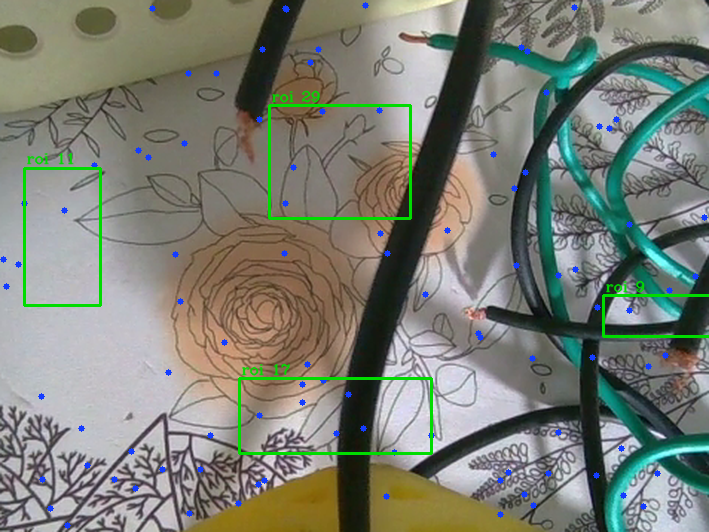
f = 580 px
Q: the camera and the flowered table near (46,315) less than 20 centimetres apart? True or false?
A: true
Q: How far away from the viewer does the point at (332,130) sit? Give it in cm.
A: 13.7 centimetres
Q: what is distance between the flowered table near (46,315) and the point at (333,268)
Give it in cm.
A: 5.9 centimetres
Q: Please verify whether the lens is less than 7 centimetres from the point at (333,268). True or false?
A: false
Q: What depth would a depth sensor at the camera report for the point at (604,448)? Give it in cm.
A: 11.9 centimetres
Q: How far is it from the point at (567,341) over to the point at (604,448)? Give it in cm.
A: 2.3 centimetres
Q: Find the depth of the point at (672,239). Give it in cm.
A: 13.6 centimetres
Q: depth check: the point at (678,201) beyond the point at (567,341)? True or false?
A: true
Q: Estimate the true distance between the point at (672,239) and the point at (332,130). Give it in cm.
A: 8.4 centimetres
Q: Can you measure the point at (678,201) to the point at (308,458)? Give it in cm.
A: 10.8 centimetres
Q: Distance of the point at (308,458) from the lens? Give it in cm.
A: 11.0 centimetres
